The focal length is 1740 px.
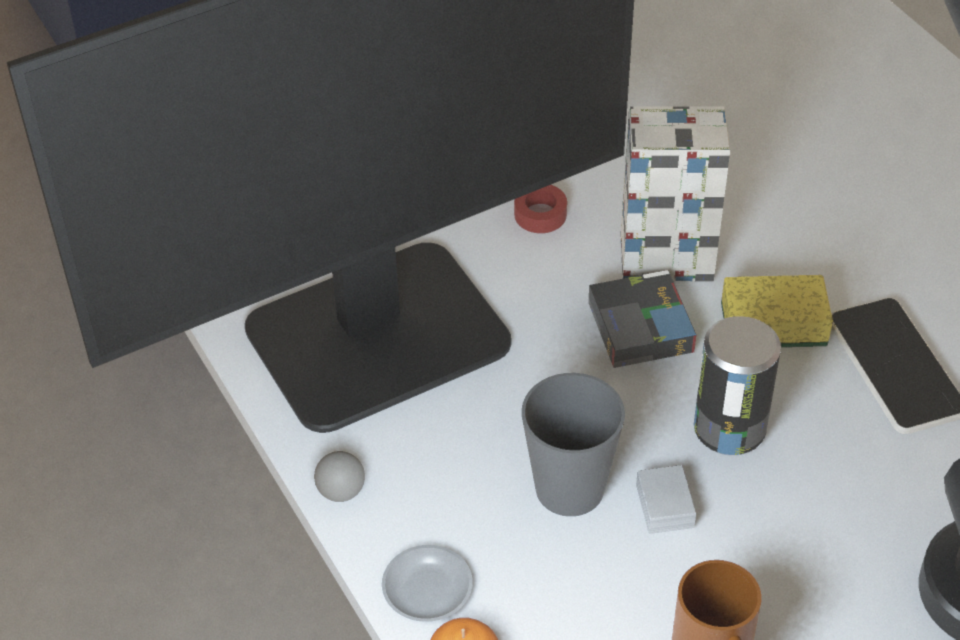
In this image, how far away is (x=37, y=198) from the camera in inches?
105.83

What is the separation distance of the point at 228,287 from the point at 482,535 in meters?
0.31

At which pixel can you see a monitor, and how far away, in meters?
(314, 174), 1.478 meters

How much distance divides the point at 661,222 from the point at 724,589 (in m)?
0.39

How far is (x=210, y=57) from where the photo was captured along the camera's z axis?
4.389ft

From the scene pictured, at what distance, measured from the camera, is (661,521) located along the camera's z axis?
1505 millimetres

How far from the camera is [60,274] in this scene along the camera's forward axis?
257.9cm

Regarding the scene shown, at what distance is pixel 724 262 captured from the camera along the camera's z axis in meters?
1.73

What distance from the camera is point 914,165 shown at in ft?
5.98

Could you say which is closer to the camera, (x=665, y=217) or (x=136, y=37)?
(x=136, y=37)

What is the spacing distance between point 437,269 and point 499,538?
31.9 cm

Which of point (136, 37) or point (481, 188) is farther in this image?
point (481, 188)

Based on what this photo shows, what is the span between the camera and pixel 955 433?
5.204 ft

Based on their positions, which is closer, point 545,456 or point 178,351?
point 545,456

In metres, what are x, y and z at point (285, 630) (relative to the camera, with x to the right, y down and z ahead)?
(-0.242, 0.386, 2.166)

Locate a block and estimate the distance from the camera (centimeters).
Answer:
(665, 499), 151.3 centimeters

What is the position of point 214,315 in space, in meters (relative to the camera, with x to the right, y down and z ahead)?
(-0.233, -0.004, 1.533)

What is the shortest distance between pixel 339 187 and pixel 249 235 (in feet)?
0.29

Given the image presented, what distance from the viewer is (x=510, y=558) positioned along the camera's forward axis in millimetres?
1502
